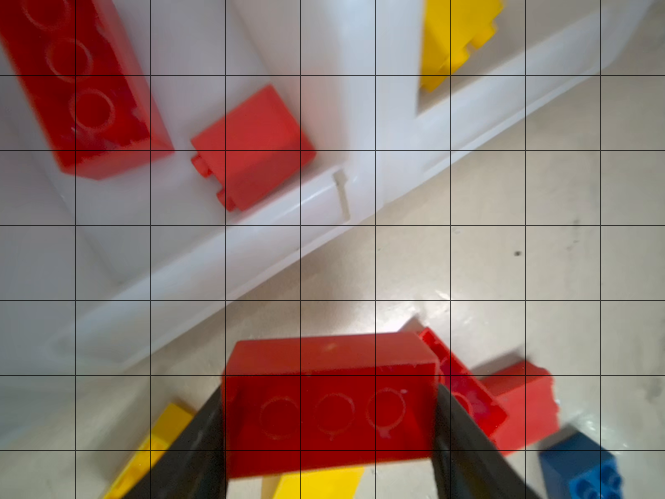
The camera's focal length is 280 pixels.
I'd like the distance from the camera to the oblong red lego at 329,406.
8.0 centimeters.

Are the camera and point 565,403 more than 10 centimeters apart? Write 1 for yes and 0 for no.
1

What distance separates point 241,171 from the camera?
11.4 centimeters.

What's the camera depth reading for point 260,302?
13.8 centimeters.

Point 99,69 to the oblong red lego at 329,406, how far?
13.3 centimeters.

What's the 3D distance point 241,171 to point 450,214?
10.8 centimeters.

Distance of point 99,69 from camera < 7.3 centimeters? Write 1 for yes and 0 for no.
0

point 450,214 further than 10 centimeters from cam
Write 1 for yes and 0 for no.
1

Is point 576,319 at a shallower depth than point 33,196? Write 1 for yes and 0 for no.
0

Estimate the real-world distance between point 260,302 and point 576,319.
18.6 centimeters.

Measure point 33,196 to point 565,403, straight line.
28.0 centimeters.

